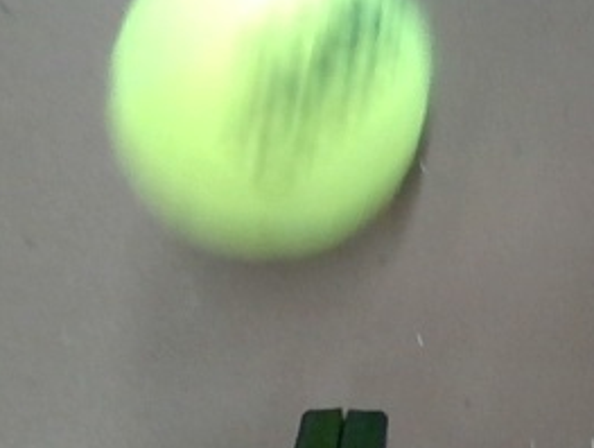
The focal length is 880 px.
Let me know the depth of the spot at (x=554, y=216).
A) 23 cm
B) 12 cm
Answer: A)
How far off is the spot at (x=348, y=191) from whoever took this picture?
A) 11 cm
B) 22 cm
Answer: B)
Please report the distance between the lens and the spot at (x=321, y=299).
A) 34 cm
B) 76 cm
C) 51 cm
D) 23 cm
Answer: D)
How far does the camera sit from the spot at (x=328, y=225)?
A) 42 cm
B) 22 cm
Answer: B)
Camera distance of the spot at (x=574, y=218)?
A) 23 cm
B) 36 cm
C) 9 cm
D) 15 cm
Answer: A)
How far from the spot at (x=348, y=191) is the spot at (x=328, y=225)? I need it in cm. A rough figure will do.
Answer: 1 cm
